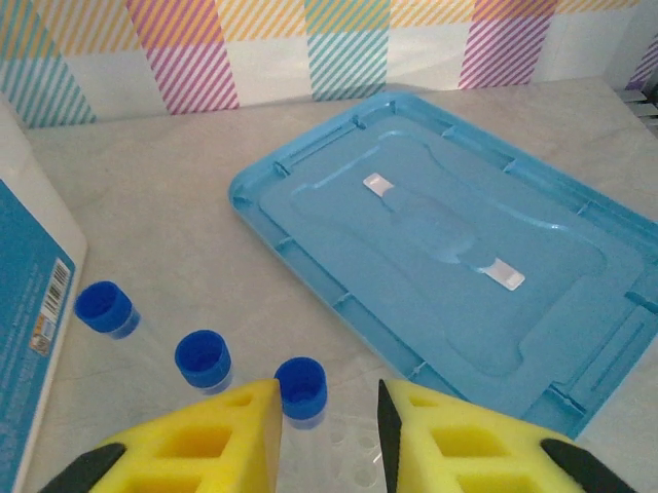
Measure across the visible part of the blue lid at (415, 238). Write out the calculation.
Real size ≈ 34.3 cm
Endpoints: (263, 159), (640, 357)
Apparent size = √((640 − 263)² + (357 − 159)²) = 426 px
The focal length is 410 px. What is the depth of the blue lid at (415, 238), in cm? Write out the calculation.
Depth = focal length × real size ÷ apparent size = 410 × 34.3 ÷ 426 = 33.0 cm
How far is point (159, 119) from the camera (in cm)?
47.7
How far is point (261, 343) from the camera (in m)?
0.30
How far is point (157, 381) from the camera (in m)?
0.28
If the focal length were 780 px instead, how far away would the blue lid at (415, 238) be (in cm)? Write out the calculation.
Depth = focal length × real size ÷ apparent size = 780 × 34.3 ÷ 426 = 62.8 cm
